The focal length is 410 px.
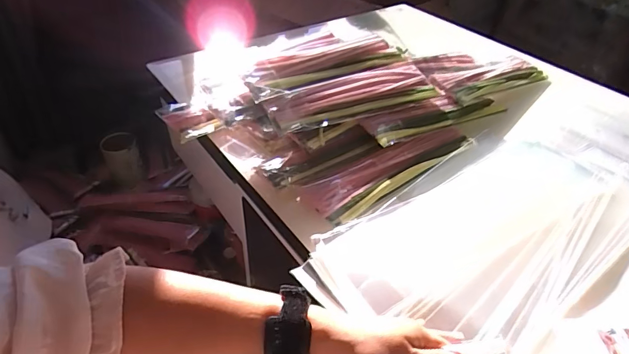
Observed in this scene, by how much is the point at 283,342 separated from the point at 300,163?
1.046 feet

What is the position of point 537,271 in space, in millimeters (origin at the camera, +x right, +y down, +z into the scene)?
(258, 109, 471)

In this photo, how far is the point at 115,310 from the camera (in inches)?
11.67

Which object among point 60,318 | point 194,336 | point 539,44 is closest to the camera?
point 60,318

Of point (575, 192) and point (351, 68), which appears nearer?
point (575, 192)

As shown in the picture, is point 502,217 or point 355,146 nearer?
point 502,217

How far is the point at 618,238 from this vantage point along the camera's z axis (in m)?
0.53

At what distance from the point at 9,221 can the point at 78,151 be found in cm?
80.3

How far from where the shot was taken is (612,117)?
767 millimetres

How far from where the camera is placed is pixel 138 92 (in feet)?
4.64

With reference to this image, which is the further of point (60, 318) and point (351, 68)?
point (351, 68)

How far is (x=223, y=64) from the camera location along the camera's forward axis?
101.2cm

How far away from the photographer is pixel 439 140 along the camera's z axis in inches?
25.81

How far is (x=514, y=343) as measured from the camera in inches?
15.85

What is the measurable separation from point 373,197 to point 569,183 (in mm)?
292

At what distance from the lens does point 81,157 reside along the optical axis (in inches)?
59.04

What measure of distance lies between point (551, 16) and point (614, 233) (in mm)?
1478

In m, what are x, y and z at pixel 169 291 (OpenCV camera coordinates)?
(-0.113, 0.089, 0.318)

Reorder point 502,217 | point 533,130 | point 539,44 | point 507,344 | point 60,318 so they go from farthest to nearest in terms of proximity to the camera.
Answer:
point 539,44 → point 533,130 → point 502,217 → point 507,344 → point 60,318

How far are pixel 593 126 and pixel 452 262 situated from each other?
0.46 metres

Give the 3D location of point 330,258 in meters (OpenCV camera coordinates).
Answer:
(0.018, 0.094, 0.473)

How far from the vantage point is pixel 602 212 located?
1.821 ft

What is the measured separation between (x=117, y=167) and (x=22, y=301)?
109.9cm
